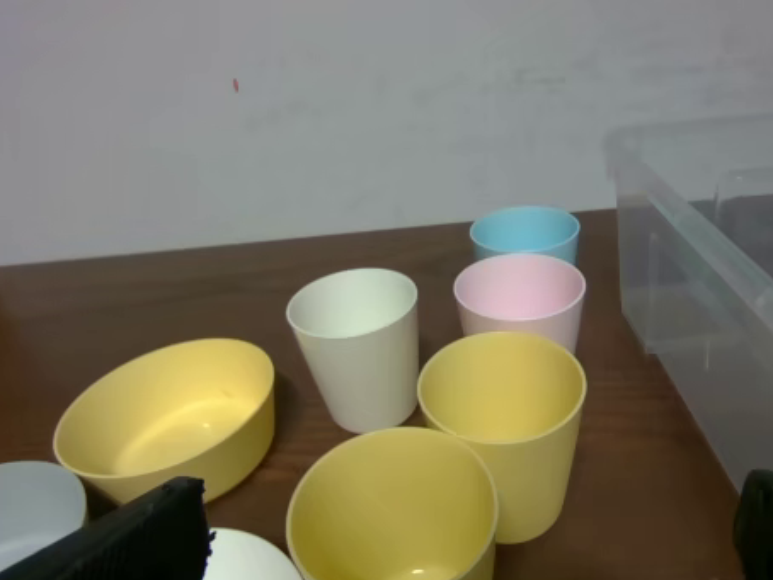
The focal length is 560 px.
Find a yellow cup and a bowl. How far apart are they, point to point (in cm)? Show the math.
Yellow cup: at (503, 380), depth ≈ 29.3 cm
Bowl: at (171, 419), depth ≈ 37.0 cm
Offset across the image ≈ 22.0 cm
Depth offset = 37.0 − 29.3 = 7.7 cm
Straight-line distance = √(offset across the image² + depth offset²) = √(22.0² + 7.7²) = 23.3 cm
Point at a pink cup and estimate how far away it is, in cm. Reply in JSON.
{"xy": [518, 290], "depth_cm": 35.6}
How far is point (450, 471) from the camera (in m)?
0.231
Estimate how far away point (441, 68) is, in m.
0.531
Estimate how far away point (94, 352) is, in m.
0.457
